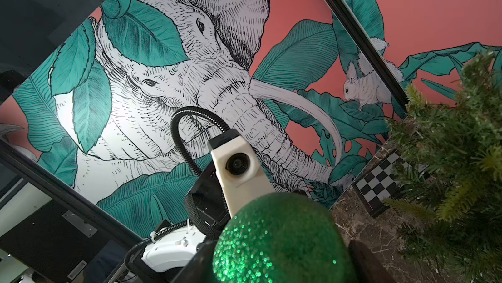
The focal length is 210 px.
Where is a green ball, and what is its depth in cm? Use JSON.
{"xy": [282, 262], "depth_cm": 6.9}
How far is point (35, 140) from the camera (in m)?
0.575
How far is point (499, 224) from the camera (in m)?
0.205
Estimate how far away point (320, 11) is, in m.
0.733
